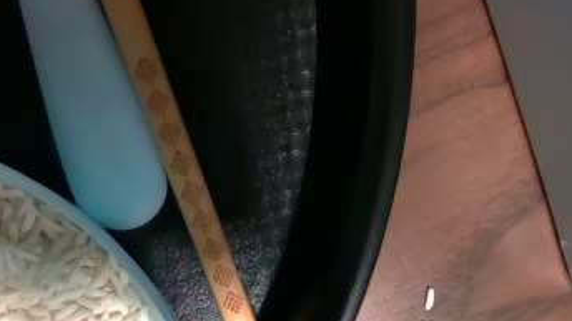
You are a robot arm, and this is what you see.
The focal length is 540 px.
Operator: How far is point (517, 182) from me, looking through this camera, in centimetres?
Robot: 15.1 centimetres
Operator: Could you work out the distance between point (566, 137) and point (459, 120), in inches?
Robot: 1.0 inches
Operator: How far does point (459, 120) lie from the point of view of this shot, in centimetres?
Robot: 14.5 centimetres
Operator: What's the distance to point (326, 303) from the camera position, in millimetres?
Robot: 122 millimetres
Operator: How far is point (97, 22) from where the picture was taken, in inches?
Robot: 4.5 inches
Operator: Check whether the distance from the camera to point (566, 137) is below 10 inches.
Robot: yes
